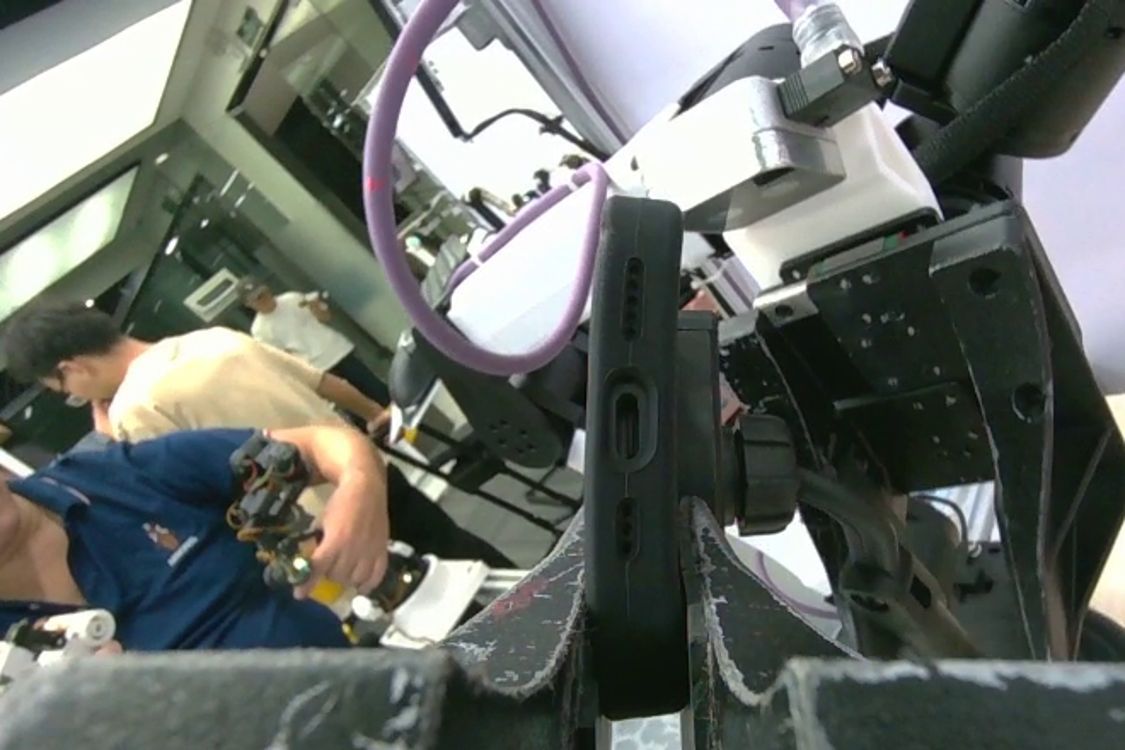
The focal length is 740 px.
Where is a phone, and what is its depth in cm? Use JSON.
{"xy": [633, 553], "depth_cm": 10.0}
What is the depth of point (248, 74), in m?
4.519
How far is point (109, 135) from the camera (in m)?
4.143
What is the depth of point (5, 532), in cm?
95.3
